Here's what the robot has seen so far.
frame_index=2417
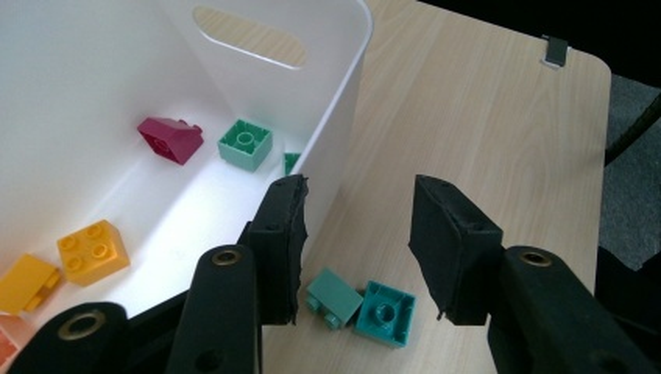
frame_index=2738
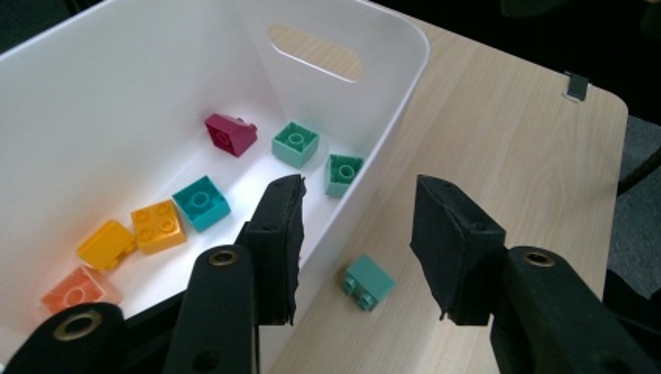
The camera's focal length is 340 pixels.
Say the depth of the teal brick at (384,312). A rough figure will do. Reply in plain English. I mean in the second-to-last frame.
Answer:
Somewhere near 0.22 metres.
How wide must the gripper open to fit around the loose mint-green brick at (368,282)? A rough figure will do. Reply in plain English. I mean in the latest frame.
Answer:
I'd estimate 0.03 metres.
